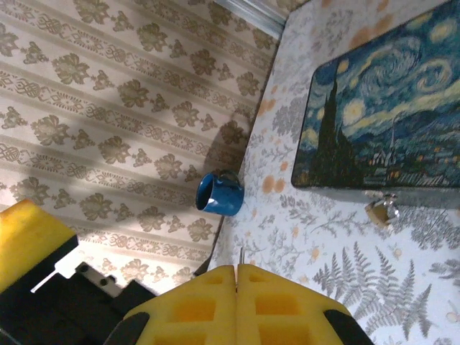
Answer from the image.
What gripper opening do I need for the blue mug?

About 11.1cm

Who is nearer to the camera, the blue mug or the dark blue starry-painting box?

The dark blue starry-painting box

